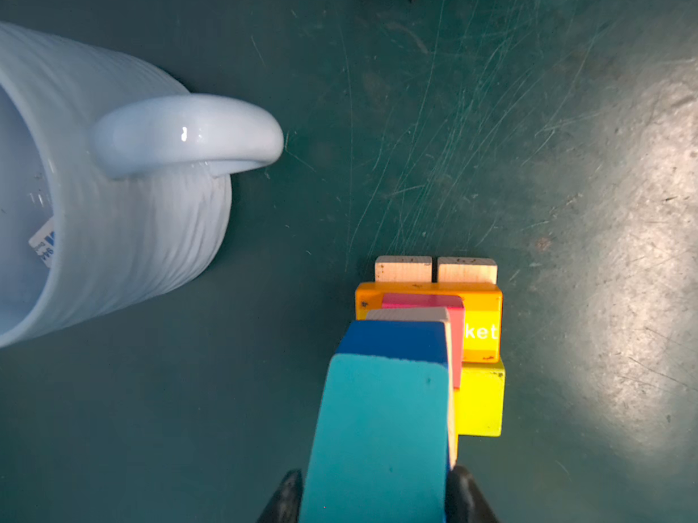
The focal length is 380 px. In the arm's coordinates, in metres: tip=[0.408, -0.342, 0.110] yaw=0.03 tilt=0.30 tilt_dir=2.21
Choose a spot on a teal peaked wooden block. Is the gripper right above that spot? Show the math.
Teal peaked wooden block: pixel (378, 440)
Spot straight below the gripper: (369, 490)
Gap right in the image ≈ 0.003 m
Gap up in the image ≈ 0.017 m
Image right, in the arm's axes = (cos(yaw), sin(yaw)) = (cos(0.03), sin(0.03)) = (1.000, 0.030)
Image up, in the arm's axes = (-sin(yaw), cos(yaw)) = (-0.030, 1.000)
Move = gap right × image right + gap up × image up = 0.003 × (1.000, 0.030) + 0.017 × (-0.030, 1.000) = (0.002, 0.017) m
New position = tip + move = (0.408, -0.342) + (0.002, 0.017) = (0.410, -0.325) m
Length of the move = √(0.002² + 0.017²) = 0.017 m
Lined up (within 0.02 m)? 0.017 < 0.02, so yes
